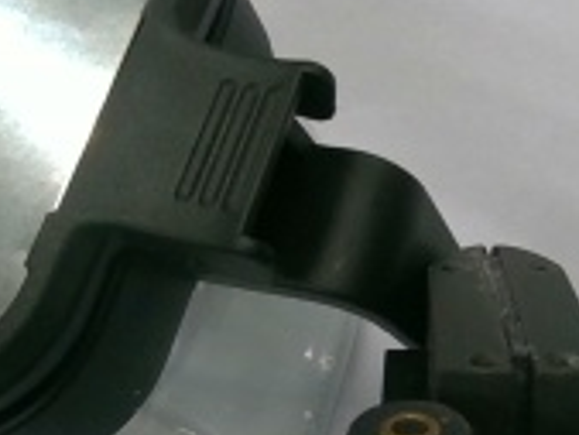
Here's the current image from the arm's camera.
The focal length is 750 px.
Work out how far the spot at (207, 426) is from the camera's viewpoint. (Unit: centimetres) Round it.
Maybe 16 centimetres.
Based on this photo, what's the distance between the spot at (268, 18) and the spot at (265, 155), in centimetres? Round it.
About 14 centimetres, straight-line.
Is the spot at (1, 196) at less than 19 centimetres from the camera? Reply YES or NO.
YES
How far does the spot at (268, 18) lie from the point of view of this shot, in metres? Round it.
Roughly 0.21 metres from the viewpoint.
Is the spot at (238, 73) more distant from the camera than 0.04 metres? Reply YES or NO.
YES
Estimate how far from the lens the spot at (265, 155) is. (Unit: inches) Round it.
3 inches or so.
